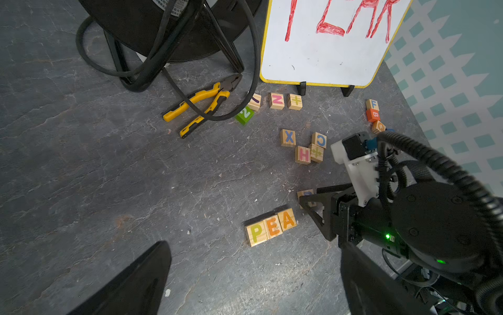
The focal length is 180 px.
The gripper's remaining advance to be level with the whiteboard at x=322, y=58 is 14.6 inches.
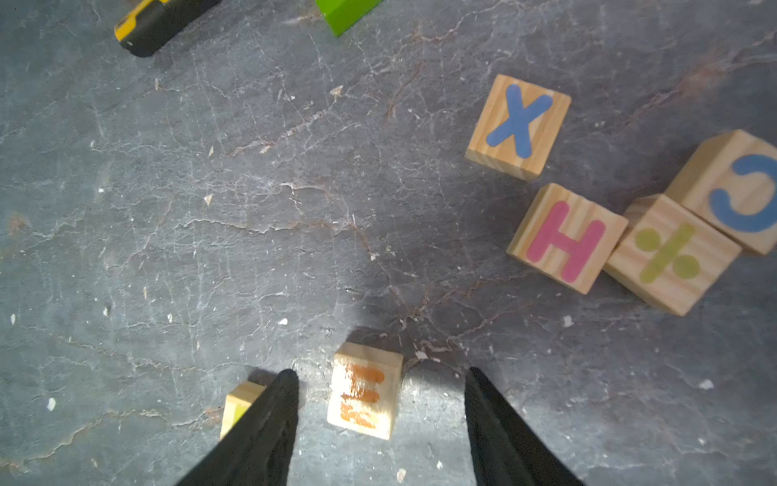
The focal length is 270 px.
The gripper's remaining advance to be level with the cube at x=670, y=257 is 0.9 inches.
